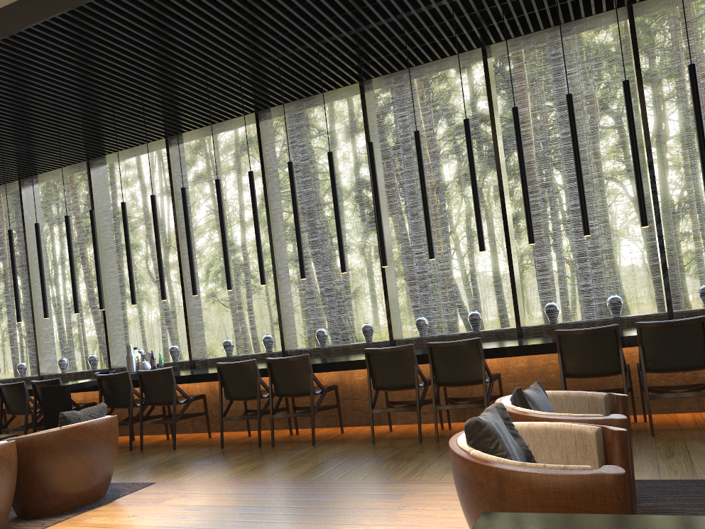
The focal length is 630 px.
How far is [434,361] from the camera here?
17.2ft

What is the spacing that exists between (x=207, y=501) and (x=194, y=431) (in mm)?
3207

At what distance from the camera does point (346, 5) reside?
5.94 metres

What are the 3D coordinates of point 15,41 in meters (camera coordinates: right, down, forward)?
(-3.03, -2.00, 5.78)

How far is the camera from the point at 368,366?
548cm

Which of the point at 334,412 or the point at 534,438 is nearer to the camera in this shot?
the point at 534,438

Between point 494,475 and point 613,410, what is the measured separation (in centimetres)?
156

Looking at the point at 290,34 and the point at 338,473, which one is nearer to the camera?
the point at 338,473

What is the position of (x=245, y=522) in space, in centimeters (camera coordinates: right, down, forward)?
(-61, 148, 352)

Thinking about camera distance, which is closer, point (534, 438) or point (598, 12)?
point (534, 438)

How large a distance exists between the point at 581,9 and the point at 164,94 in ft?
15.2

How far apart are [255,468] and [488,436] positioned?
10.6 feet

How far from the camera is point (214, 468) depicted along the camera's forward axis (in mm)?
5105

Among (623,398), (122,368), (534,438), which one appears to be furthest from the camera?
(122,368)

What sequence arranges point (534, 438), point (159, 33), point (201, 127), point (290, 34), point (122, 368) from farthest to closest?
point (122, 368)
point (201, 127)
point (290, 34)
point (159, 33)
point (534, 438)

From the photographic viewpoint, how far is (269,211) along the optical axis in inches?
324

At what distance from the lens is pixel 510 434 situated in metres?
2.34

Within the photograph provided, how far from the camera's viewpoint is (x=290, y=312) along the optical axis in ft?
26.7

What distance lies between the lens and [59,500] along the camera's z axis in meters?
4.15

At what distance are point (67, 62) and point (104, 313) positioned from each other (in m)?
4.09

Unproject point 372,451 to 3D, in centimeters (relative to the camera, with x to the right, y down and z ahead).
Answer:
(16, 153, 506)

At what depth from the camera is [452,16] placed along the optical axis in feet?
21.4

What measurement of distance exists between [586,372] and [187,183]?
6108mm
